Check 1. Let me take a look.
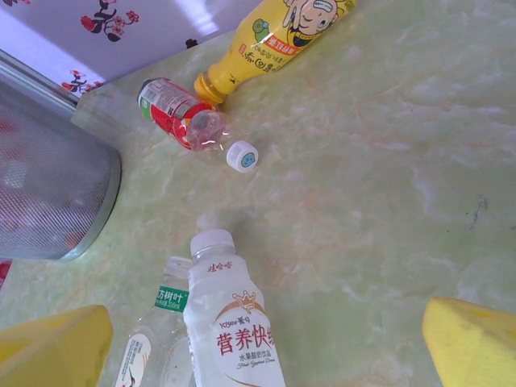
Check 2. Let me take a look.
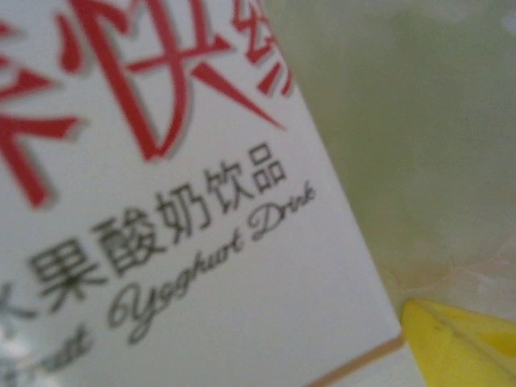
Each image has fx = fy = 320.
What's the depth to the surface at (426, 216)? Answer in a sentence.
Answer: In camera coordinates, the surface at (426, 216) has a depth of 8.7cm.
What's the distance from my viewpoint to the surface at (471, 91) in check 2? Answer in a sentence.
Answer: Relative to the camera, the surface at (471, 91) in check 2 sits at a depth of 8.0cm.
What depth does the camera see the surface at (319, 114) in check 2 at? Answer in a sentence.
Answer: The surface at (319, 114) in check 2 has a depth from the camera of 8.3cm.
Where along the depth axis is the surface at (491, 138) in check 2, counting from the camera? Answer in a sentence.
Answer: The surface at (491, 138) in check 2 is at a depth of 8.2cm.
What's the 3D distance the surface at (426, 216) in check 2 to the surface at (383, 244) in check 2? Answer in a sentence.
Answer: The 3D distance between the surface at (426, 216) in check 2 and the surface at (383, 244) in check 2 comes to 1.4cm.
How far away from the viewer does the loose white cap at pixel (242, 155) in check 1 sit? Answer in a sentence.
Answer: Judging by eye, the loose white cap at pixel (242, 155) in check 1 is 31.9cm from the camera.
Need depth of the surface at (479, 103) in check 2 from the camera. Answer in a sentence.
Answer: Seen from the camera, the surface at (479, 103) in check 2 lies at a depth of 8.0cm.
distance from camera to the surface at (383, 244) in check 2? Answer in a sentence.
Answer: The distance between the lens and the surface at (383, 244) in check 2 is 8.9cm.
